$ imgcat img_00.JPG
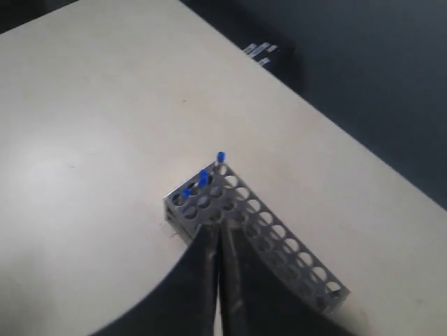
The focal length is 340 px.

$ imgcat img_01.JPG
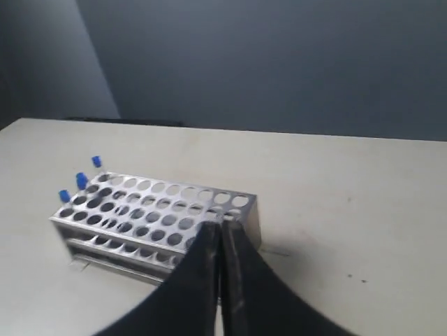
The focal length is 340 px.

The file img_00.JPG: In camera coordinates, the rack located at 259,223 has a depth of 49.9 centimetres.
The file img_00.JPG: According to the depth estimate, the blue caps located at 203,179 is 50.7 centimetres from the camera.
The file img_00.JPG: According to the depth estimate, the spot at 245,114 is 69.9 centimetres from the camera.
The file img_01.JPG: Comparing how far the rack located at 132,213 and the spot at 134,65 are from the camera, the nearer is the rack located at 132,213.
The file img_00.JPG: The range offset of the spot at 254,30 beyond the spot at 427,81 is 28.0 centimetres.
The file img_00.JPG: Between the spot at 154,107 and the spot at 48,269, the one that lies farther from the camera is the spot at 154,107.
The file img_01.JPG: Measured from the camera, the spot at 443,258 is 42.1 centimetres away.
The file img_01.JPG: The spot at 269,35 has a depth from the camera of 93.5 centimetres.
